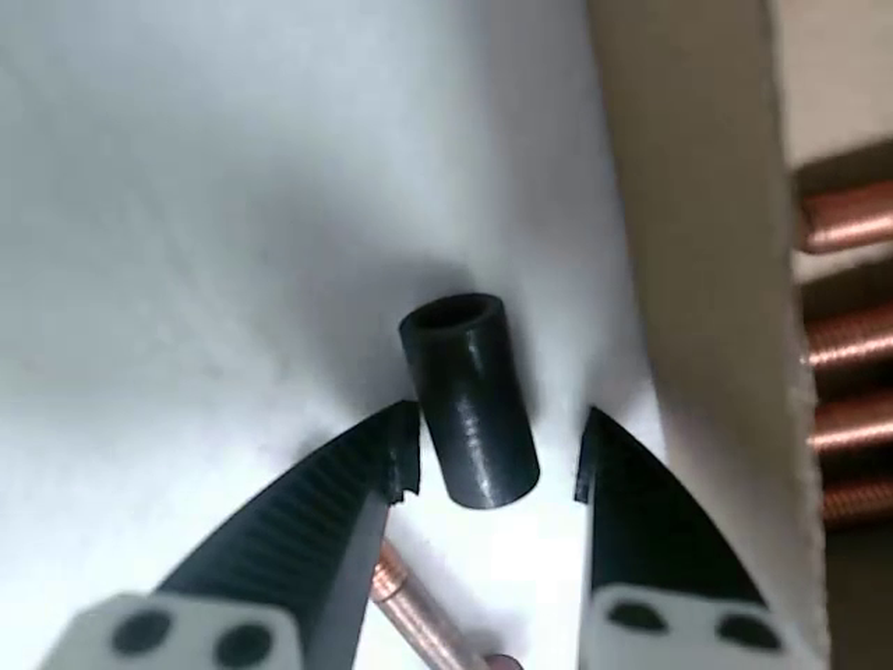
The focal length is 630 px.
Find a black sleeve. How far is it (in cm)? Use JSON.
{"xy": [472, 397], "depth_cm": 11.6}
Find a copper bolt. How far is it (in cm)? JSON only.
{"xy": [419, 607], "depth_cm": 14.1}
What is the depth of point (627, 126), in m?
0.10
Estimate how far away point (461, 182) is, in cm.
11.0
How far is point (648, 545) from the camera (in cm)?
9.2
